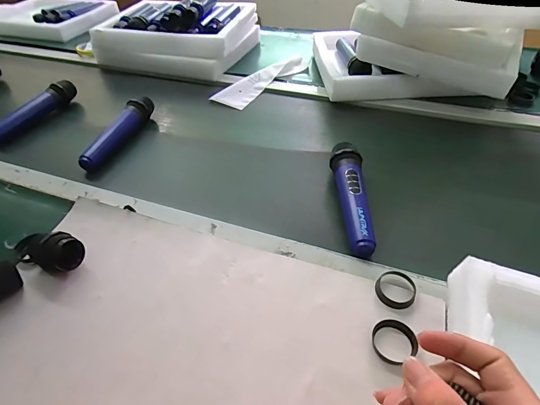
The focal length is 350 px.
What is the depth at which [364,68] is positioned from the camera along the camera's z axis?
72.9 centimetres

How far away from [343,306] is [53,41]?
113.3 centimetres

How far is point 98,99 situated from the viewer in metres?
0.869

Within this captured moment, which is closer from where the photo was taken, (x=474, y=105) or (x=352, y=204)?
(x=352, y=204)

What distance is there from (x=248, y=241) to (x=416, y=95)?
48.7 cm

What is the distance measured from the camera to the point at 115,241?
47.3 cm

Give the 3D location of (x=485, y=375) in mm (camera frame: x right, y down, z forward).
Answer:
(131, 106, 215)

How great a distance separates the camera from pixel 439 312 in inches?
15.09

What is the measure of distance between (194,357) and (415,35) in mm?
619

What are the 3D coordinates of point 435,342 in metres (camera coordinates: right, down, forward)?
(0.105, 0.090, 0.225)

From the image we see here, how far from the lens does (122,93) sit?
951 mm

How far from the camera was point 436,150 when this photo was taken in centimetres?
64.7

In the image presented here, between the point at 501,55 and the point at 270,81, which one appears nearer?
the point at 501,55

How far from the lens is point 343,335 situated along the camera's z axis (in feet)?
1.202

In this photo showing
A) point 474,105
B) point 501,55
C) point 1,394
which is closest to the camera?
point 1,394

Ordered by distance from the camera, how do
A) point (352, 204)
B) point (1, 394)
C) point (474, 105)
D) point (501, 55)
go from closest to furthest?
1. point (1, 394)
2. point (352, 204)
3. point (501, 55)
4. point (474, 105)

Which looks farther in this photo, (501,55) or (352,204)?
(501,55)

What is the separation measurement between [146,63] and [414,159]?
2.116ft

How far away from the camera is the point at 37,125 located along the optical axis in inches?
28.34

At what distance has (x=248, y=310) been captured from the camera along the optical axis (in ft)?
1.296

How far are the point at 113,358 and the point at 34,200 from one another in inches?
12.79

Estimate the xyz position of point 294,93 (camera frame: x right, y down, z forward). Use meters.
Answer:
(0.055, -0.251, 0.805)

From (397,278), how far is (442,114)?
17.54 inches
